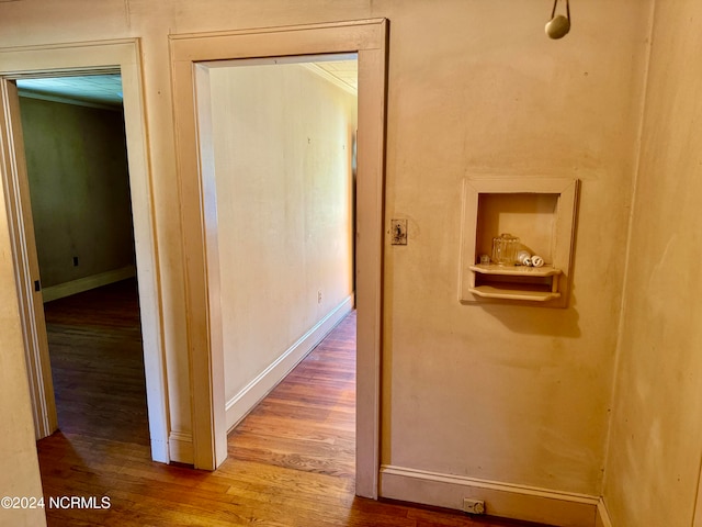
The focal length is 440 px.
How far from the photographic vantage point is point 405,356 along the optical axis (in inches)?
80.2

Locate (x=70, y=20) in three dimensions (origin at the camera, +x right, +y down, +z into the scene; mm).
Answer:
(-1324, -1148, 2092)

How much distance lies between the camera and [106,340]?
4316 millimetres

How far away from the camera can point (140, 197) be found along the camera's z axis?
217cm

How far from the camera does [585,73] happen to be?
1.68 metres

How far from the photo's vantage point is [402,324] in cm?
202

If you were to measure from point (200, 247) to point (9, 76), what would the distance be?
1.32 metres

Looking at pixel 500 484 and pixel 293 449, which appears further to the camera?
pixel 293 449

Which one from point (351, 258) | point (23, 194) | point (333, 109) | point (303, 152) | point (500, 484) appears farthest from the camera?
point (351, 258)

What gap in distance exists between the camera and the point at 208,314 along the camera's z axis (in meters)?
2.23

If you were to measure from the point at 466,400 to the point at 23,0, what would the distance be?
9.21 ft

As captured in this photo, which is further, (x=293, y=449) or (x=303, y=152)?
(x=303, y=152)

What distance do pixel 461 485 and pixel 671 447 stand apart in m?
1.03

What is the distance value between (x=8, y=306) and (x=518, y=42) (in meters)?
1.88

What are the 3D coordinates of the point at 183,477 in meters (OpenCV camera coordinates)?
(-0.88, 1.12, 2.33)

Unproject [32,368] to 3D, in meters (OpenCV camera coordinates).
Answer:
(-1.83, 0.60, 2.55)

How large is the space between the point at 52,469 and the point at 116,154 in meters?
5.68

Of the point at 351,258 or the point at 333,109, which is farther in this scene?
the point at 351,258

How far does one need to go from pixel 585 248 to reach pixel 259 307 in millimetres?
2085

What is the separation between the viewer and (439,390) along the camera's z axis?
6.64ft

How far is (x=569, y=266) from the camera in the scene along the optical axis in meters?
1.79

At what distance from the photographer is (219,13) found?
6.39 ft

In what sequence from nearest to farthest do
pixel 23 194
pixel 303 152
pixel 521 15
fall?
pixel 521 15 → pixel 23 194 → pixel 303 152
